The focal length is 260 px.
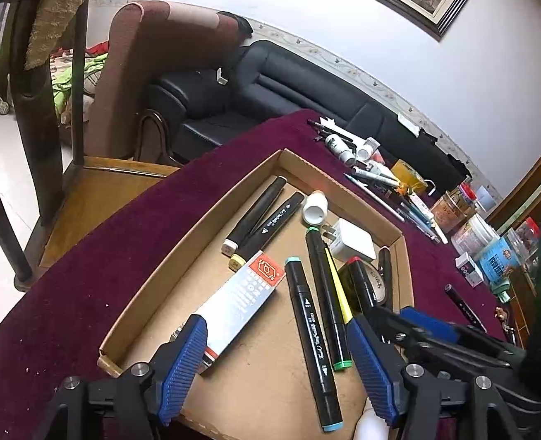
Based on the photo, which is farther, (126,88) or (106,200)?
(126,88)

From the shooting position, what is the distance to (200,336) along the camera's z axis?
10.0cm

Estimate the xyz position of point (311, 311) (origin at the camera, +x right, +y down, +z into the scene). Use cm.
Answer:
(3.1, 7.0, 18.5)

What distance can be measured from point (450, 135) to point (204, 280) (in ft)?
6.260

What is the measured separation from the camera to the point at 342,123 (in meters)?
1.401

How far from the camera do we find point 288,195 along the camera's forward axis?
1.031 feet

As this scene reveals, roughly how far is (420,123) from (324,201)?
1.652m

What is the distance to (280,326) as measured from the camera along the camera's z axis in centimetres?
18.0

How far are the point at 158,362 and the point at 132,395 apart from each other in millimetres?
18

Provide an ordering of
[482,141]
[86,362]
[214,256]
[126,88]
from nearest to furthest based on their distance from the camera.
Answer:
[86,362] → [214,256] → [126,88] → [482,141]

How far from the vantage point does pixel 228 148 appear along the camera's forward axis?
0.331m

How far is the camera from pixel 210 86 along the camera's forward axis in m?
1.201

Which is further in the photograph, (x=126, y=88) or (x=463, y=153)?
(x=463, y=153)

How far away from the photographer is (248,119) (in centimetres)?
141.3

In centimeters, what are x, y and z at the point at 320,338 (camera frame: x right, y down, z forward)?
(3.7, 8.7, 17.1)

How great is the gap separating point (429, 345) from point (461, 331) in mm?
82

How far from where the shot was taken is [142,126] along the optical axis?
116.5cm

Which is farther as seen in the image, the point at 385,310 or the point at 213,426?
the point at 385,310

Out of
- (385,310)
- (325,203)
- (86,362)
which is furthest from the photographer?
(325,203)

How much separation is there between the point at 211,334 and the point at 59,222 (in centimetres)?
50.7

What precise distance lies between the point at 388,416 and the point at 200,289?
149mm

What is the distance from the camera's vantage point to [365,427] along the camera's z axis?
125 mm

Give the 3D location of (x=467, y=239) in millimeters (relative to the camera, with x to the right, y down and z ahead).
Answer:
(491, 33, 493)
